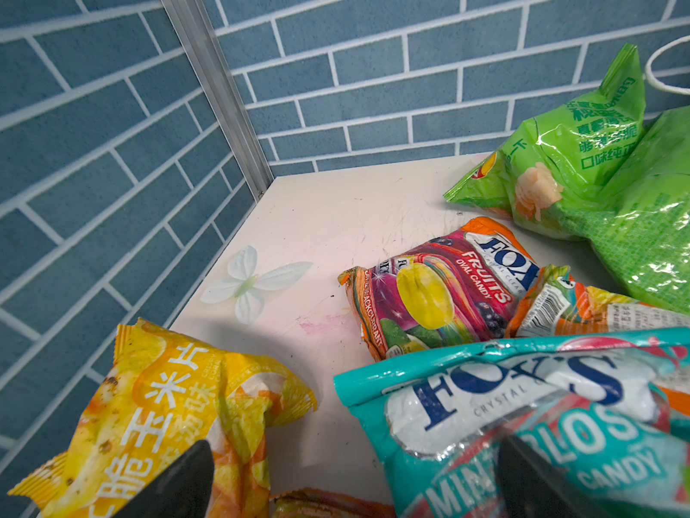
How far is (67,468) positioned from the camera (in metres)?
0.120

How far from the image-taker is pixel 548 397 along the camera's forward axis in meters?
0.084

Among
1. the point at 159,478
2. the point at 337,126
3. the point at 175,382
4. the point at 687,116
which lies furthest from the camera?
the point at 337,126

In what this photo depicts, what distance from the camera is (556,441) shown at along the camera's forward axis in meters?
0.076

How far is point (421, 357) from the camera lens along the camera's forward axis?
112mm

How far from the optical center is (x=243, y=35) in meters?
0.387

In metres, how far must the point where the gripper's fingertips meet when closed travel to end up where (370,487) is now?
0.079

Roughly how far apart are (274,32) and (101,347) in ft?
1.241

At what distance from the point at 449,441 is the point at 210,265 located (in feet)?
1.266

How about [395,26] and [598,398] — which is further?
[395,26]

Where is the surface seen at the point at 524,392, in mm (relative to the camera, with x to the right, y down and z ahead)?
(57, 40, 87)

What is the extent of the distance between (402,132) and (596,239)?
0.982 feet

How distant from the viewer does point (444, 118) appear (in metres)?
0.384

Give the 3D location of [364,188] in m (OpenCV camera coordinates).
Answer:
(0.025, -0.083, 0.378)

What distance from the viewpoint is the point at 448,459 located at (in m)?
0.086

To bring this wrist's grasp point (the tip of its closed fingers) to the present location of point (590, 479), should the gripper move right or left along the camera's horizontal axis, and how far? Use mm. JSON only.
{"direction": "right", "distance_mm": 60}

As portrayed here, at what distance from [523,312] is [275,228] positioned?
10.86 inches

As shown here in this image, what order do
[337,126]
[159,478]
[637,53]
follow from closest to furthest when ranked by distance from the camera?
[159,478]
[637,53]
[337,126]

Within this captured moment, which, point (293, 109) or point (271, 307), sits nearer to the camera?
point (271, 307)

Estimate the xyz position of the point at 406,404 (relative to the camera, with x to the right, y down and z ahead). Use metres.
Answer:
(0.023, 0.050, 0.103)

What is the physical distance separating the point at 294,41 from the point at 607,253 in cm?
39.1

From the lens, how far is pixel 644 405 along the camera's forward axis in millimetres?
80

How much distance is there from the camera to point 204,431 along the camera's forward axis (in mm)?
132

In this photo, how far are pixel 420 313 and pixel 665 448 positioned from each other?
11.1 cm

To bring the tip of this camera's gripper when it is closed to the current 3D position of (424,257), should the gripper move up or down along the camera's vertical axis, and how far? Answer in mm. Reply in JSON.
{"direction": "up", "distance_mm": 56}

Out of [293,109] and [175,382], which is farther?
[293,109]

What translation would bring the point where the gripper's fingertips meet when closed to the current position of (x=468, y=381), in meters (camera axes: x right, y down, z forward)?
(0.039, -0.016, 0.005)
